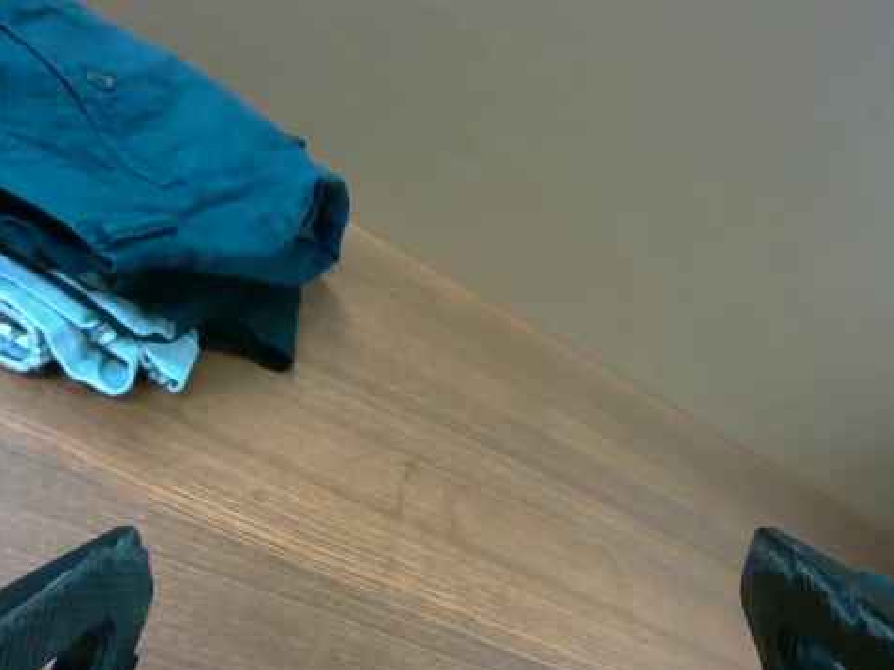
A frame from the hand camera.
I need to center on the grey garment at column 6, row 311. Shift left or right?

left

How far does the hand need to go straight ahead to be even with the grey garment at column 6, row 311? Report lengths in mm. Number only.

170

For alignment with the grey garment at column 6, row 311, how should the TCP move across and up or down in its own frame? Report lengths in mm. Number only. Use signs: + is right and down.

(-192, 31)

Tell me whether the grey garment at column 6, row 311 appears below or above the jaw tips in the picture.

above

